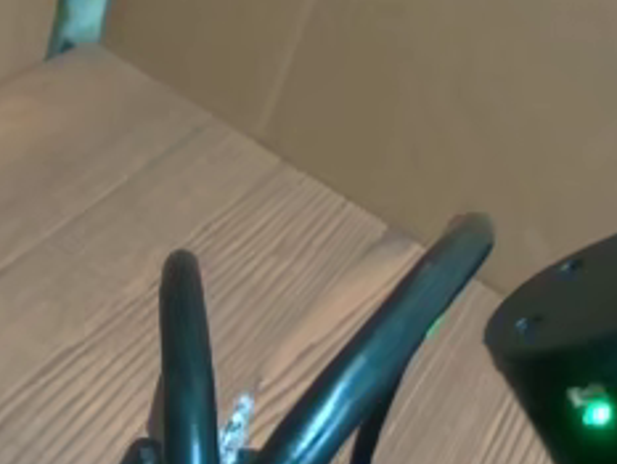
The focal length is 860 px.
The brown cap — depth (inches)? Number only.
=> No brown cap visible
Please determine whether pixel (528, 35) is closer to the camera than pixel (43, 393). True or false?
=> False
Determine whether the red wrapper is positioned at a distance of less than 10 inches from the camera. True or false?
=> No red wrapper in view
Where in the image can you see the small green light?
=> (589, 412)
is the camera less than 40 inches away from pixel (520, 184)
True or false?
=> True
